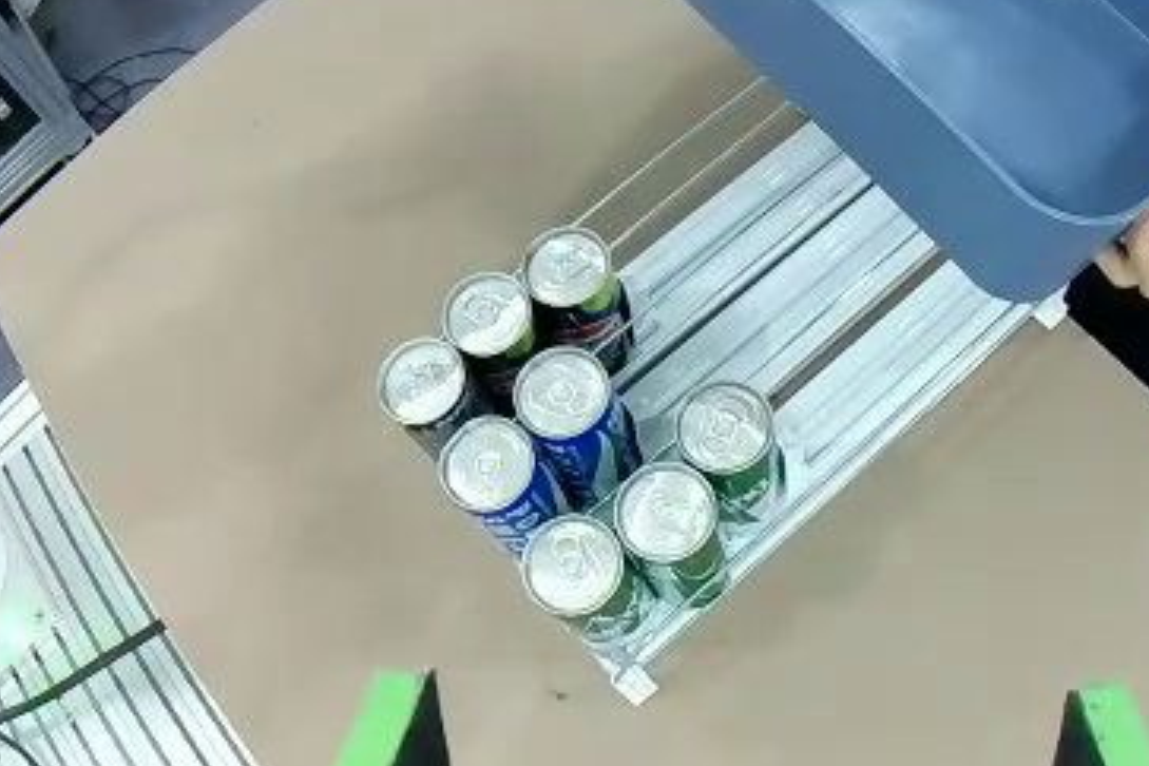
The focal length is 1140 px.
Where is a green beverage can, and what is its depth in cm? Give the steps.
Position in the image: (729, 447)
Edges: (689, 461), (776, 442)
Apparent span = sqrt((776 - 689)^2 + (461 - 442)^2) = 89 px
Physical span ≈ 4.5 cm
Distance from the camera = focal length * physical span / apparent span = 1140 * 4.5 / 89 = 57.6 cm
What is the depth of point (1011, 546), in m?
0.688
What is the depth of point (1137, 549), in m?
0.680
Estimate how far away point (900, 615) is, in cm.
67.7
